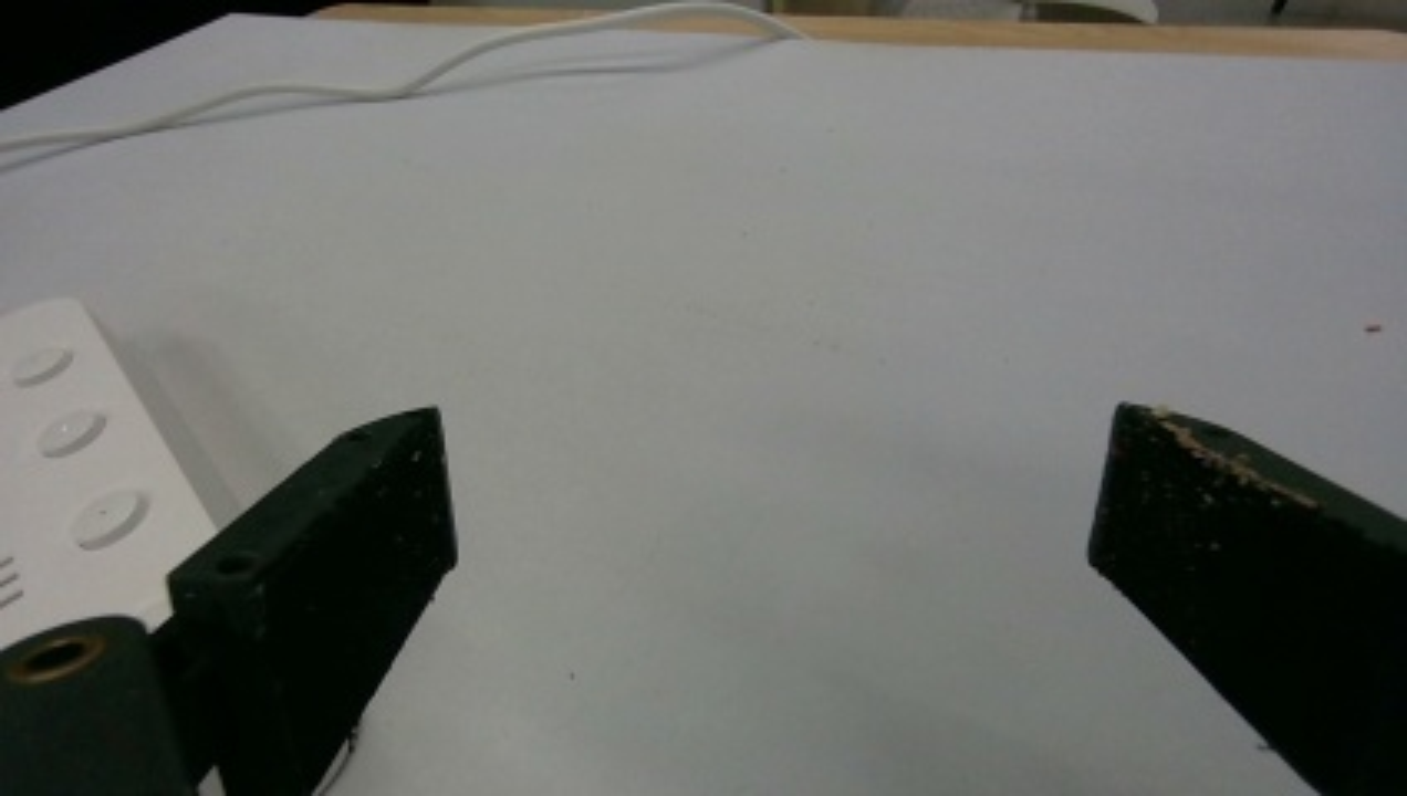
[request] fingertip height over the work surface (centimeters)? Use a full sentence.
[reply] The fingertips are 5.9 centimetres off the work surface.
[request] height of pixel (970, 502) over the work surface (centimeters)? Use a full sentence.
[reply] Pixel (970, 502) is 0.0 centimetres above the work surface.
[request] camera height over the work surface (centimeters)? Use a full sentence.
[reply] The lens's height over the work surface is 14.3 centimetres.
